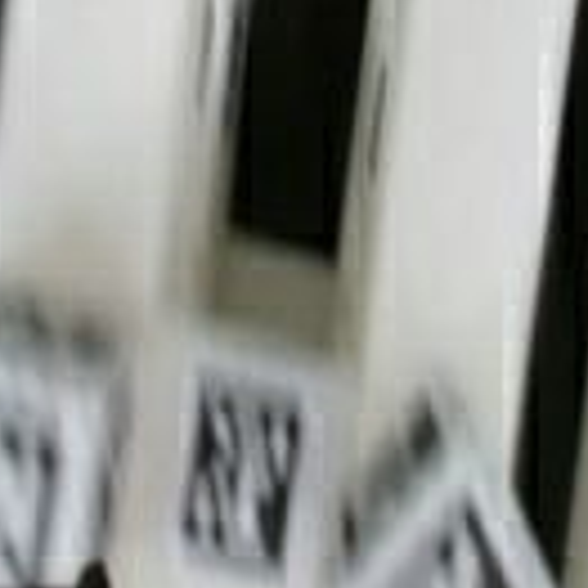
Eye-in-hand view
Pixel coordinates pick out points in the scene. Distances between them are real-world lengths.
Distance of the spot at pixel (96, 392) relative to the spot at pixel (177, 356)? Reply in plain English.
Looks like 2.6 centimetres.
how far between the spot at pixel (433, 118) and the spot at pixel (455, 15)
Reply in plain English.
Just about 1.1 centimetres.
Which of the spot at pixel (96, 392) and the spot at pixel (455, 15) is at the greater distance from the camera? Reply in plain English.
The spot at pixel (455, 15) sits farther back.
depth from camera for the spot at pixel (518, 576)
Reply in plain English.
I'd say 9.9 centimetres.
What's the camera depth reading for the spot at pixel (177, 356)? Reply in plain English.
Depth: 12.4 centimetres.
